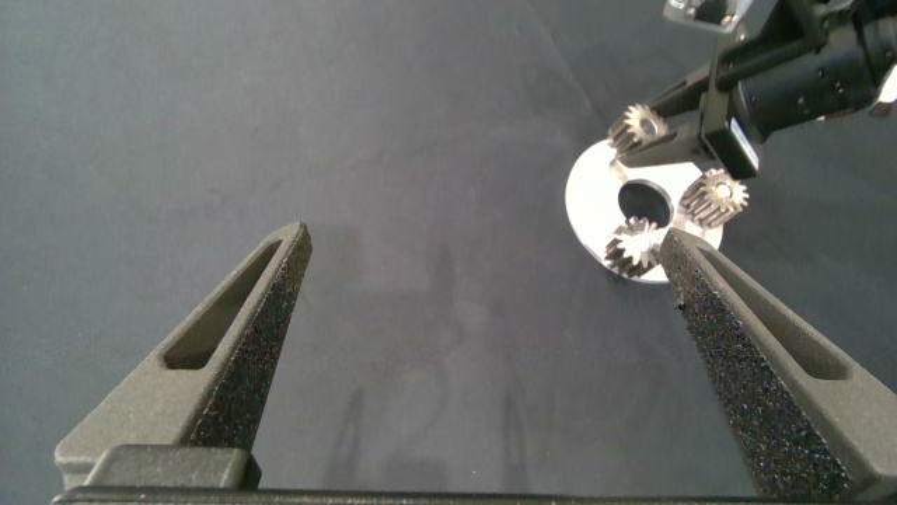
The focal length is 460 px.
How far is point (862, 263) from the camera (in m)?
0.396
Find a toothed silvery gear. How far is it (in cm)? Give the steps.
Pixel: (639, 126)
Edges: (628, 109), (642, 144)
Apparent size = √((642 - 628)² + (144 - 109)²) = 38 px
Physical size ≈ 3.0 cm
Depth = focal length · physical size / apparent size = 460 · 3.0 / 38 = 36.3 cm
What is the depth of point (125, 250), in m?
0.326
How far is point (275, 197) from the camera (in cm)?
35.6
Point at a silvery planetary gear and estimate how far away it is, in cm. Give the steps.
Pixel: (715, 198)
Edges: (695, 180), (732, 217)
Apparent size = √((732 - 695)² + (217 - 180)²) = 52 px
Physical size ≈ 3.9 cm
Depth = focal length · physical size / apparent size = 460 · 3.9 / 52 = 34.5 cm
